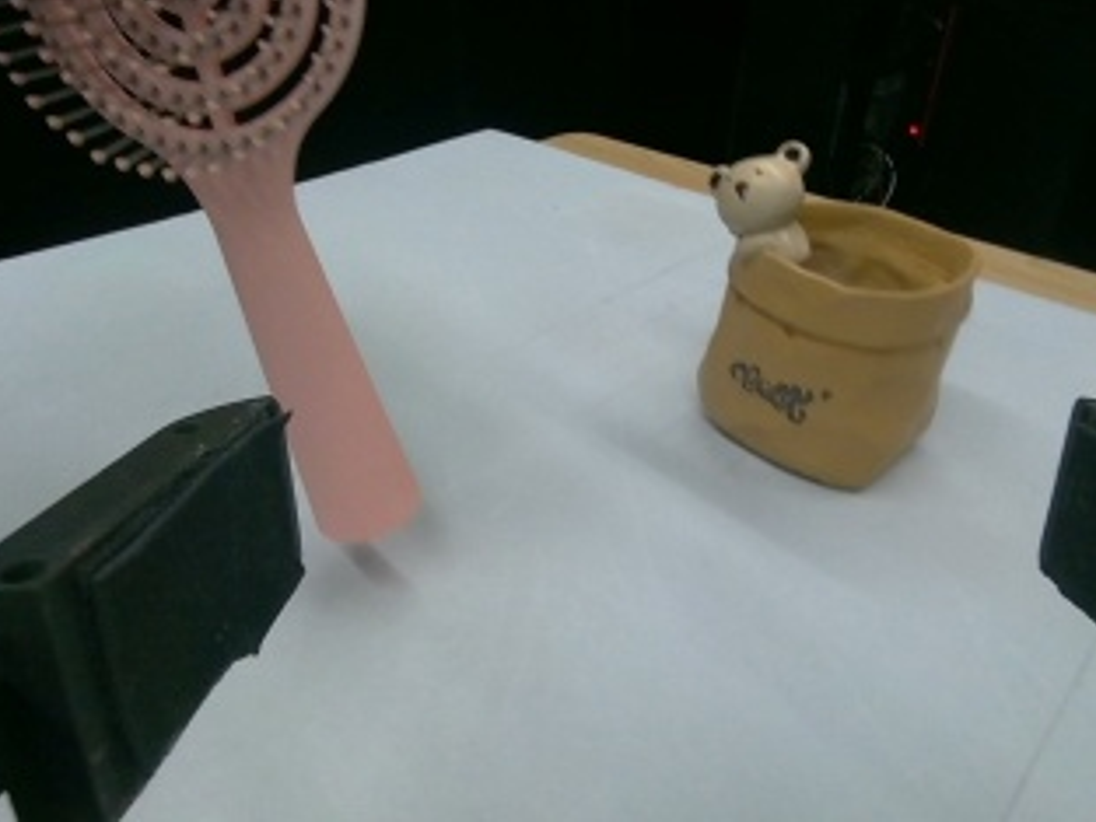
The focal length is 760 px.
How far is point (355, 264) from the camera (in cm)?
41.2
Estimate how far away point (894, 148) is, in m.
1.90
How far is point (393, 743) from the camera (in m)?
0.19
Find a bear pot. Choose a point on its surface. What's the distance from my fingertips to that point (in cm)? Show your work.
Where the fingertips would meet: pixel (664, 446), depth ~ 11.2 cm
Bear pot: pixel (831, 341), depth ~ 23.4 cm
Ahead = object depth - fingertip depth = 23.4 - 11.2 = 12.2 cm
Right of the fingertips ~ 6.1 cm
Down from the fingertips ~ -2.5 cm
Total distance = sqrt(ahead**2 + right**2 + down**2) = sqrt(12.2**2 + 6.1**2 + (-2.5)**2) = 13.9 cm
